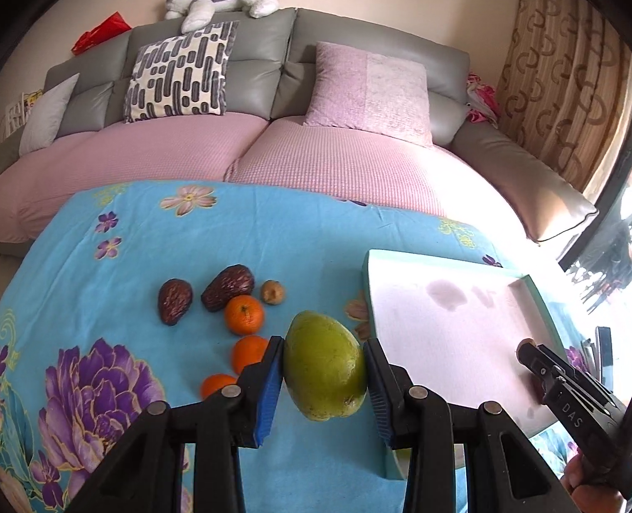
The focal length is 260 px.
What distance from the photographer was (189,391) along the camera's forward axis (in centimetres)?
16.8

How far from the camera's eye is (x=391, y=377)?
0.080 metres

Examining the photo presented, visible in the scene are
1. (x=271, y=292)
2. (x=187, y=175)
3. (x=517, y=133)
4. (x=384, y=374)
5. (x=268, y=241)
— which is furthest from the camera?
(x=517, y=133)

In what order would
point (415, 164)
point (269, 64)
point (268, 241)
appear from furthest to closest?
point (269, 64), point (415, 164), point (268, 241)

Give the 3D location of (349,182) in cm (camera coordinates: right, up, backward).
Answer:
(6.1, 13.8, -45.8)

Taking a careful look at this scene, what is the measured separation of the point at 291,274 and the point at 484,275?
10.63 inches

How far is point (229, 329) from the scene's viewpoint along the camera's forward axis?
0.717 ft

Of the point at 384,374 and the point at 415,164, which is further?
the point at 415,164

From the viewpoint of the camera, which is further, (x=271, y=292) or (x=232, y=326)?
(x=271, y=292)

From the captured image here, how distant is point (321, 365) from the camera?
0.092 metres

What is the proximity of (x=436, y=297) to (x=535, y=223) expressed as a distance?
51.1cm

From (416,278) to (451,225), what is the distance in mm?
180

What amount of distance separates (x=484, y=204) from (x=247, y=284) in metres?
0.561

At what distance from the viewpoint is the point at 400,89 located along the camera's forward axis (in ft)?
2.134

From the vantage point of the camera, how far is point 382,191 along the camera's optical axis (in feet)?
1.514

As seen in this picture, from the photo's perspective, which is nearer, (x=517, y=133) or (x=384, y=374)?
(x=384, y=374)

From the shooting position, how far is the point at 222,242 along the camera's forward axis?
0.961ft

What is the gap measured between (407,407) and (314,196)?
35.2 cm

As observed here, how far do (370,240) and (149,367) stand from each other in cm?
29.8

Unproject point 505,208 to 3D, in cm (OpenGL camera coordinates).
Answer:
(49.6, 13.8, -52.9)

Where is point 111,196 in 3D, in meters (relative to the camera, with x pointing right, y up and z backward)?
(-0.343, 0.109, -0.319)

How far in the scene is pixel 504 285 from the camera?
31.9 centimetres

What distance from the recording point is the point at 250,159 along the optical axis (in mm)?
501
